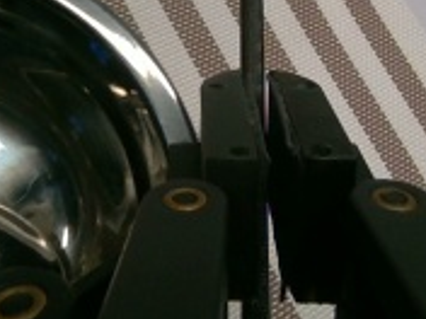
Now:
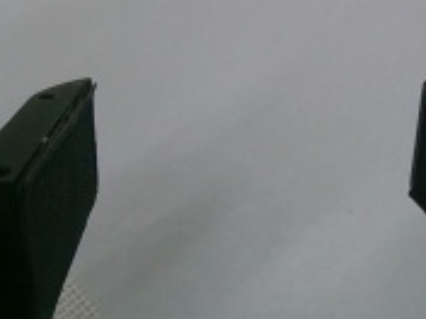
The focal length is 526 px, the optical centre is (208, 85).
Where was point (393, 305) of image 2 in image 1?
out of view
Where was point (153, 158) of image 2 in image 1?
out of view
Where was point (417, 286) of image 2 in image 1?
out of view
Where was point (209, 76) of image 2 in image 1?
out of view
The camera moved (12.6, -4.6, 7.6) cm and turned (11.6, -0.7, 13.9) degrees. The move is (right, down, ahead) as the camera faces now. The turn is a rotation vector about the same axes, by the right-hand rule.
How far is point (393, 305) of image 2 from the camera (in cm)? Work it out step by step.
Same point in image 1: out of view, so can't triangulate
Estimated depth ≈ 14.3 cm
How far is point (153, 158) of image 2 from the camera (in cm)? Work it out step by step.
Same point in image 1: out of view, so can't triangulate
Estimated depth ≈ 15.6 cm
